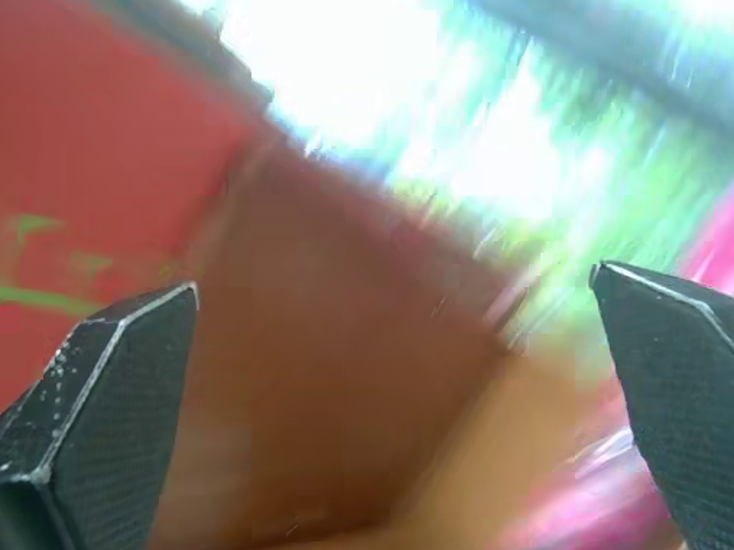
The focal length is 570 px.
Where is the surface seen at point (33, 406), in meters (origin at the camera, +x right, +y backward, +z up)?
(-0.039, -0.065, -0.015)

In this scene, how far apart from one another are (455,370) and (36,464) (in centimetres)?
77.8

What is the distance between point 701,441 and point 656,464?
0.013 metres

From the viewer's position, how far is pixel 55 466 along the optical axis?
58 millimetres

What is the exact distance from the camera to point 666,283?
3.49 inches

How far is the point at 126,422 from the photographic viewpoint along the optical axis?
0.240 ft

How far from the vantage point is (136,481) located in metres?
0.076

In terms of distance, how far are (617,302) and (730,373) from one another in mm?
30

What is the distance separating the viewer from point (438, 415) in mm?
828

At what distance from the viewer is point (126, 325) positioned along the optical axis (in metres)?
0.075

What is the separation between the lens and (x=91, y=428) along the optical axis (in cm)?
6.5

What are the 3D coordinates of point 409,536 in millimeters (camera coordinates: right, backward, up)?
(61, -826, -378)

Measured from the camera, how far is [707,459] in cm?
7.6

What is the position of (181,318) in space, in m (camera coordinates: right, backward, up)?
(-0.032, -0.096, -0.007)

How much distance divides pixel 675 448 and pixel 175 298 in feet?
0.263

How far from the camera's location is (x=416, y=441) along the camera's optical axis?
0.824 m

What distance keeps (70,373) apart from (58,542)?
19mm

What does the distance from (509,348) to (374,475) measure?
272 mm
